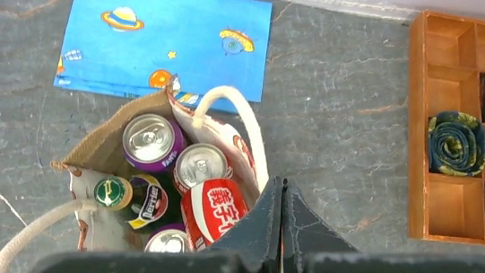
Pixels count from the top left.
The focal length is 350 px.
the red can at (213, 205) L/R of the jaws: Left
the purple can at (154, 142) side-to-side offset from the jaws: Left 0.14m
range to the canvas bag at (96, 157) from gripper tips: 0.29m
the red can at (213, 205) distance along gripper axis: 0.08m
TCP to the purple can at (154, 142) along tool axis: 0.16m
